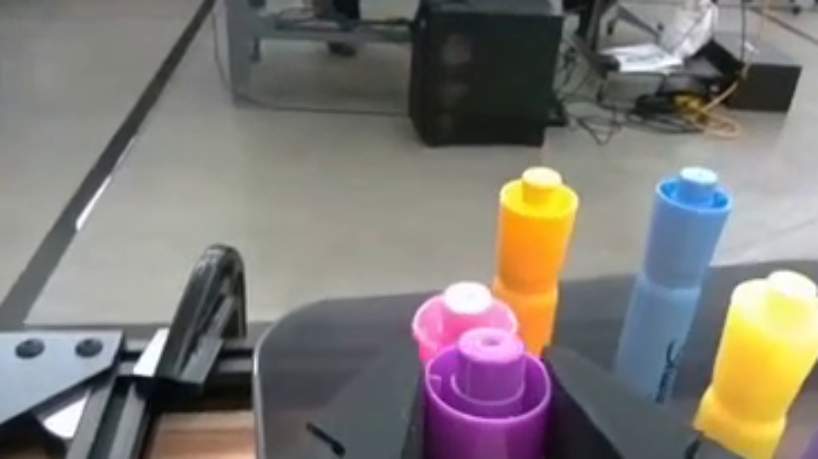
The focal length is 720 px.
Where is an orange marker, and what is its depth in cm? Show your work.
Pixel: (536, 197)
Endpoints: (497, 251), (560, 264)
Size in pixels = sqrt((560 - 497)^2 + (264 - 251)^2) = 64 px
True size ≈ 1.6 cm
Distance from the camera = focal length * true size / size in pixels = 720 * 1.6 / 64 = 18.0 cm
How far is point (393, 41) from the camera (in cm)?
276.8
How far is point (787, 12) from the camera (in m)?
4.811
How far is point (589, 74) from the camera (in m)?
3.328
